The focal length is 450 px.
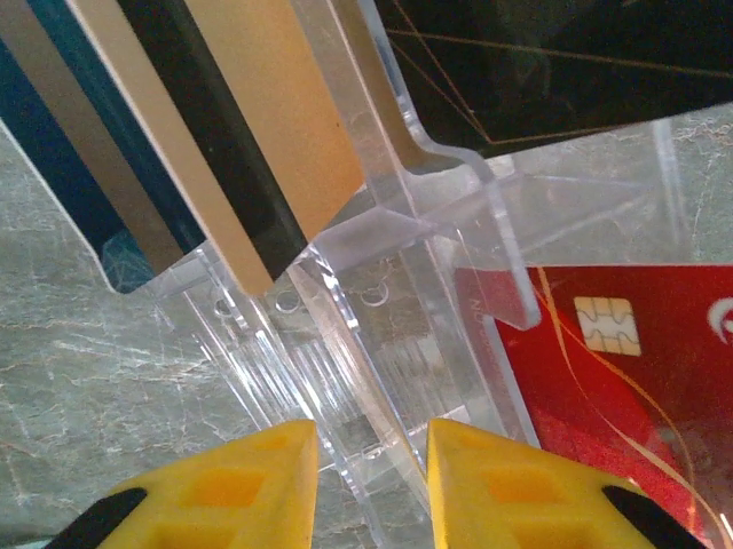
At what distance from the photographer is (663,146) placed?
158 mm

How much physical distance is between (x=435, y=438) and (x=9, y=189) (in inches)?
5.62

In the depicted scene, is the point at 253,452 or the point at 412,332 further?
the point at 412,332

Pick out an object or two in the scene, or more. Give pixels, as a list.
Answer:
- clear rack (378, 299)

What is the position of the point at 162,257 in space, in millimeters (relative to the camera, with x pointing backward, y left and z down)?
(-83, 39, -2)

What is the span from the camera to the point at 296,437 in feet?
0.263

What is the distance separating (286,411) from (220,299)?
0.168ft

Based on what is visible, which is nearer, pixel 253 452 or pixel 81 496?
pixel 253 452

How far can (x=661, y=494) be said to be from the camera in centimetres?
8.0

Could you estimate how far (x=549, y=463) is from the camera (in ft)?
0.232

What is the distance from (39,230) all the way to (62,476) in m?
0.096

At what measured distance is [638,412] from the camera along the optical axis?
0.250 ft

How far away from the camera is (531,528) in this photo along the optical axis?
2.30 inches

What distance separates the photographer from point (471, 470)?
6.9cm

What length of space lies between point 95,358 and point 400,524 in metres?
0.143

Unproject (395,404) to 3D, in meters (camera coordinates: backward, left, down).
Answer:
(-0.174, -0.010, 0.052)

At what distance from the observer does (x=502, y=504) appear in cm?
6.0

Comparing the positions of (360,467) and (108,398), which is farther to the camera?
(360,467)
